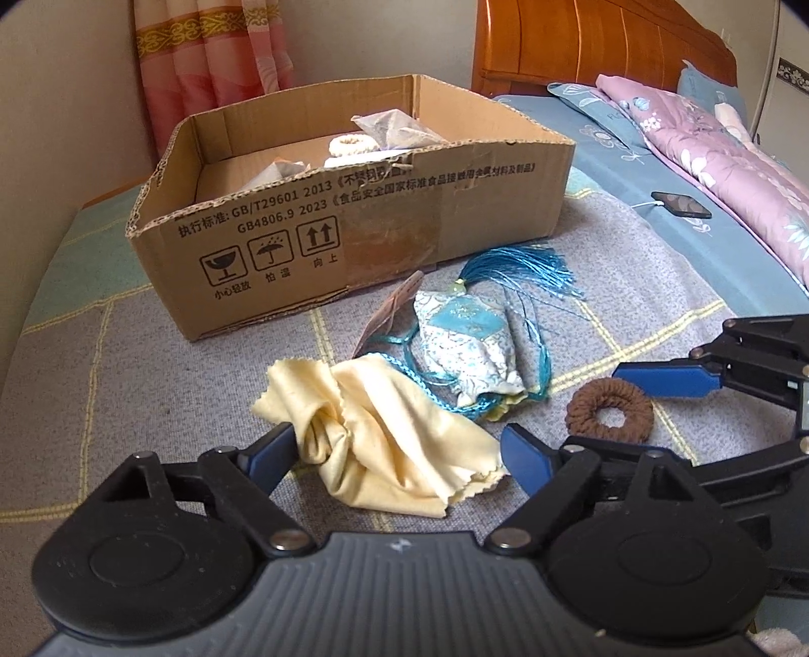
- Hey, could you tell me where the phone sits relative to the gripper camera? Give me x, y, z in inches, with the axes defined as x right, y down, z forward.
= (21.8, -10.6, 22.1)
